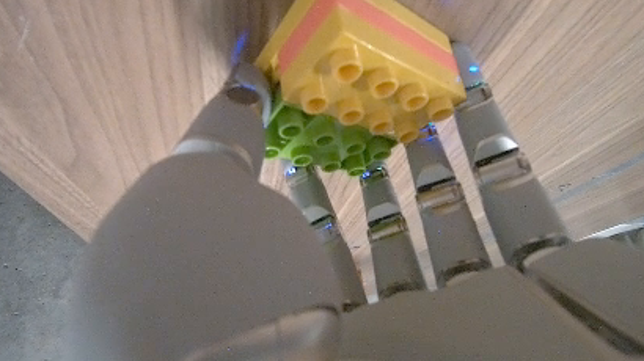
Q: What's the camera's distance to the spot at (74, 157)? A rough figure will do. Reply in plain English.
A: I'd say 164 mm.
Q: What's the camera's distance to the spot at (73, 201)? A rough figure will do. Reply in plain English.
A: I'd say 198 mm.
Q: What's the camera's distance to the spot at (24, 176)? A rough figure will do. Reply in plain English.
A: I'd say 170 mm.
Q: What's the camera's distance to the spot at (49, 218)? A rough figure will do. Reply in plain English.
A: I'd say 843 mm.
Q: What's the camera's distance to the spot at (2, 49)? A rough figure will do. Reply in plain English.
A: I'd say 110 mm.
